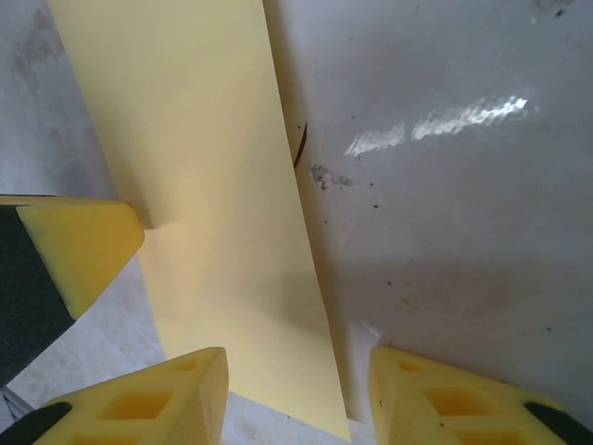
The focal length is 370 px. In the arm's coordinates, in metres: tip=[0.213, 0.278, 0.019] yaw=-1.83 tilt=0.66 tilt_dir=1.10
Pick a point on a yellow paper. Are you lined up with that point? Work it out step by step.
Yellow paper: pixel (176, 78)
Going straight down, the gripper lands at: (324, 341)
Error right in the picture ≈ -0.052 m
Error up in the picture ≈ 0.071 m
Picture right, in the arm's axes = (cos(yaw), sin(yaw)) = (cos(-1.83), sin(-1.83)) = (-0.256, -0.967)
Picture up, in the arm's axes = (-sin(yaw), cos(yaw)) = (0.967, -0.256)
Move = error right · picture right + error up · picture up = -0.052 · (-0.256, -0.967) + 0.071 · (0.967, -0.256) = (0.082, 0.032) m
Goal = tip + move = (0.213, 0.278) + (0.082, 0.032) = (0.295, 0.310) m
Distance to move = √(0.082² + 0.032²) = 0.088 m
Lined up (within 0.02 m)? 0.088 ≥ 0.02, so no
